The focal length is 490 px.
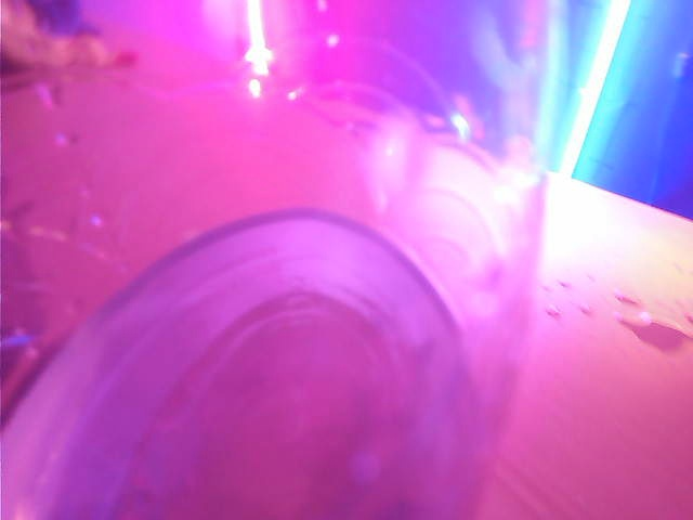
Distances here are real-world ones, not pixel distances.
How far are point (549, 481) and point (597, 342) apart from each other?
0.382 ft

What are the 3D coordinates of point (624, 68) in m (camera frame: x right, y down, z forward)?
(0.736, -0.514, 1.340)

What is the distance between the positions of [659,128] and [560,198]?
3.627 ft

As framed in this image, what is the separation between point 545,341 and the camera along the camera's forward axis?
0.314 metres

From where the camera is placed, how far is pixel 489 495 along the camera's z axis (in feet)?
0.742

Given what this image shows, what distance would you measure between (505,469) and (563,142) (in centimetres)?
149.3

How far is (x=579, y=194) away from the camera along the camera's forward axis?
49.8 centimetres

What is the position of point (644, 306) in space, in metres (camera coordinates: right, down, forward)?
(0.208, 0.034, 0.353)

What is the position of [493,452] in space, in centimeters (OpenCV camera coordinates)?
(7.0, 9.6, 24.6)

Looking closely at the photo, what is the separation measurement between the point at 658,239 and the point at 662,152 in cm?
114.0

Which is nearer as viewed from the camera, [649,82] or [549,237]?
[549,237]

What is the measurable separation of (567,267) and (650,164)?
1.247 m

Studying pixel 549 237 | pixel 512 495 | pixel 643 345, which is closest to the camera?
pixel 512 495

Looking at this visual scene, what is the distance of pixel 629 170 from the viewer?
144.2 cm

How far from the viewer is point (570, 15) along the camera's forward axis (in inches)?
54.84

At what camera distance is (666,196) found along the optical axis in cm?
141.5

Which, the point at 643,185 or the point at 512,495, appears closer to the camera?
the point at 512,495

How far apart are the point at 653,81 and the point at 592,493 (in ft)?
4.588

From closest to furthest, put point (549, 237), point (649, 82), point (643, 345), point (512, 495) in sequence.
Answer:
point (512, 495) < point (643, 345) < point (549, 237) < point (649, 82)

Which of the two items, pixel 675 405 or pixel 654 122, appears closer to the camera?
pixel 675 405

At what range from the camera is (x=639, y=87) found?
1.334m

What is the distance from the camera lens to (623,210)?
0.474m

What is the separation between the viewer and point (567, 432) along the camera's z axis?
258 millimetres
